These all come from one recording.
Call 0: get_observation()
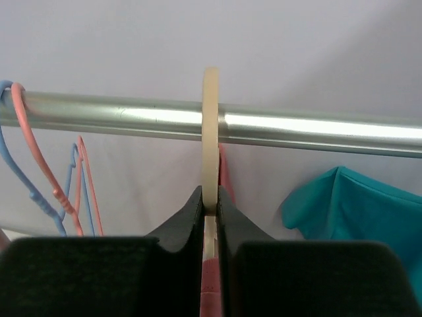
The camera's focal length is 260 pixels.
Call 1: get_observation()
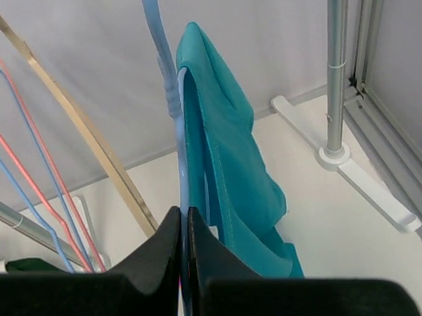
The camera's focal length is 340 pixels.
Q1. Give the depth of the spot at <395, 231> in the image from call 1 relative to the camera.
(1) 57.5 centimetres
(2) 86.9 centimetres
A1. 1

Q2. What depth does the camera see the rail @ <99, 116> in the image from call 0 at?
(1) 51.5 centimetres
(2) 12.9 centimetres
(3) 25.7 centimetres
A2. 2

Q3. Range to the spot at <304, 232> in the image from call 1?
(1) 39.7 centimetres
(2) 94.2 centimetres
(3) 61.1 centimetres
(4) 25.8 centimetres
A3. 3

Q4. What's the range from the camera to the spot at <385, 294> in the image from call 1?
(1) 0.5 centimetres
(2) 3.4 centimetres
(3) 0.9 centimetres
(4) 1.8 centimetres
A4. 2

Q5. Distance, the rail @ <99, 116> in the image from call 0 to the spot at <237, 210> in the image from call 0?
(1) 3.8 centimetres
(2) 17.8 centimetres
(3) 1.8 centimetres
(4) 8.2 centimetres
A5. 4

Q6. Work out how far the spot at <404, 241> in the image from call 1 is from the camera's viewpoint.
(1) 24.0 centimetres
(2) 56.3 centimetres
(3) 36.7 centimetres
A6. 2

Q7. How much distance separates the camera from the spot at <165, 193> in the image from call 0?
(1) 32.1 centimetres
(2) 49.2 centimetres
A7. 2

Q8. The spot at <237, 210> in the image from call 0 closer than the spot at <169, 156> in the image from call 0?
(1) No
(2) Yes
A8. 2

